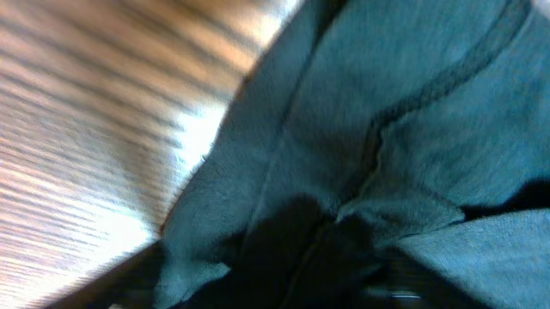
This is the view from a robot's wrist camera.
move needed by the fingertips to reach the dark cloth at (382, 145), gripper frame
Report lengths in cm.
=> 2.8 to the right, 4.3 up and 0.5 back
